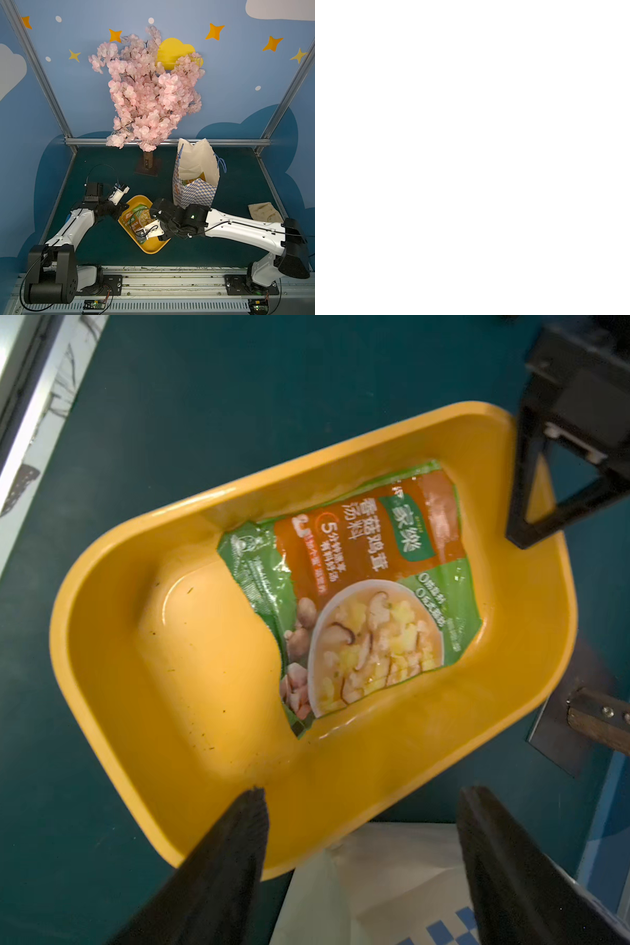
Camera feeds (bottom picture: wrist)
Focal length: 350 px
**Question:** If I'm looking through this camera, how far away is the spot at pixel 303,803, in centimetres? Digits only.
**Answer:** 21.0

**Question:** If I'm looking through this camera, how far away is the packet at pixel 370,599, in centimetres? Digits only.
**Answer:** 22.8

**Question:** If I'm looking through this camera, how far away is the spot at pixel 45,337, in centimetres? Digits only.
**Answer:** 17.6

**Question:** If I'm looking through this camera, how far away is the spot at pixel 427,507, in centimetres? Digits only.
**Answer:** 22.3

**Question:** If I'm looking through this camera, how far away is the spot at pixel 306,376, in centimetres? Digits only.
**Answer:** 22.5

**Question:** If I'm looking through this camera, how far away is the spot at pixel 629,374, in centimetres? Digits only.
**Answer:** 10.8

